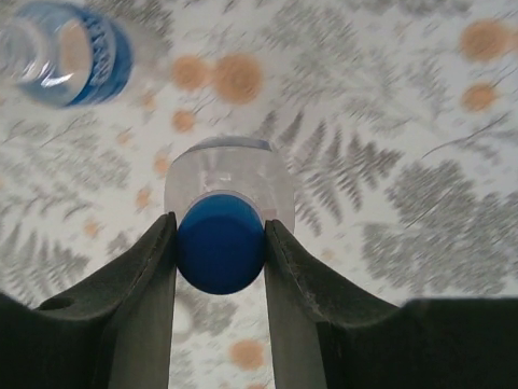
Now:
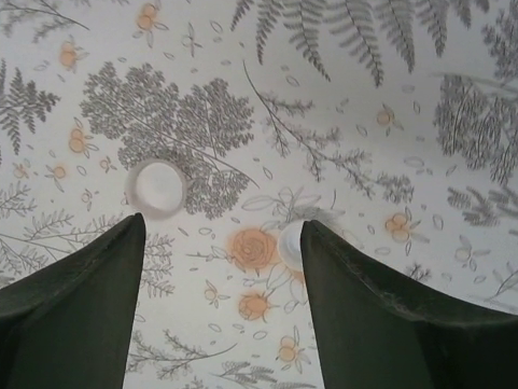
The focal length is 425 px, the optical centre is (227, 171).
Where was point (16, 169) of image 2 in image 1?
hidden
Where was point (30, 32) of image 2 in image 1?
[60, 214]
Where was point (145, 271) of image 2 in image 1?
[174, 375]
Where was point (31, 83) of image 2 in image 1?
[67, 250]
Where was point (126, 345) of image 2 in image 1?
on the gripper
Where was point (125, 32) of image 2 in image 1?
[129, 210]
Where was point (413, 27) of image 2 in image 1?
[336, 192]
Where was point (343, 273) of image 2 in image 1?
on the gripper
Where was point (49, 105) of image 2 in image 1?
[83, 264]
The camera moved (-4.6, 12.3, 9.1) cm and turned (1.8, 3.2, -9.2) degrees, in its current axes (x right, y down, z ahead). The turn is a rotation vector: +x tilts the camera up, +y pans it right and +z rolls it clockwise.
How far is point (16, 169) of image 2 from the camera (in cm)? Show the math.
Match in image 1: hidden, so can't triangulate
Depth ≈ 30.9 cm
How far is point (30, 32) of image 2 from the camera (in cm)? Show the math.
Match in image 1: (60, 214)
Lens distortion: small
With the camera's turn undone = (60, 214) rotated by (-1.8, -3.2, 9.2) degrees = (26, 199)
Shift in y = 199 − 32 = 167 px
Pixels from centre = 199 − 171 = 28 px
Depth = (focal length × move down − pixels from centre × move ahead) ÷ shift = (425 × 12.3 − 28 × 9.1) ÷ 167 = (5227.5 − 254.8) ÷ 167 = 4972.7 ÷ 167 = 29.8 cm
